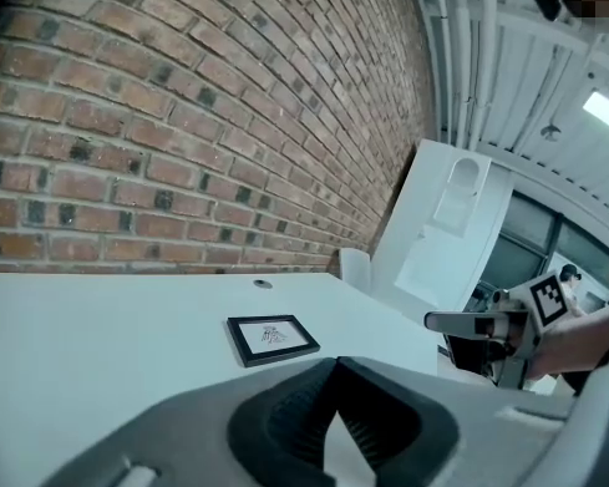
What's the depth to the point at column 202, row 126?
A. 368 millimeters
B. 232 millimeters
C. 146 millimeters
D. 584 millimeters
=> A. 368 millimeters
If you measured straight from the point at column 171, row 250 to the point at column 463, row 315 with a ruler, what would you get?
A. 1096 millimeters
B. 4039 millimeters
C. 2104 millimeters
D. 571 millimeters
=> D. 571 millimeters
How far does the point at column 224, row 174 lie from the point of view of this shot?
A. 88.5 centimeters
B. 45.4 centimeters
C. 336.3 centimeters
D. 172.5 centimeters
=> B. 45.4 centimeters
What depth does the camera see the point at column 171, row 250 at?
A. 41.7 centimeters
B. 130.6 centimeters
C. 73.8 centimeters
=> A. 41.7 centimeters
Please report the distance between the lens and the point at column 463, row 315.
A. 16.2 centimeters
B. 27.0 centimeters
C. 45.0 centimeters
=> A. 16.2 centimeters
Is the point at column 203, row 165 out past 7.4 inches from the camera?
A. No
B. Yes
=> B. Yes
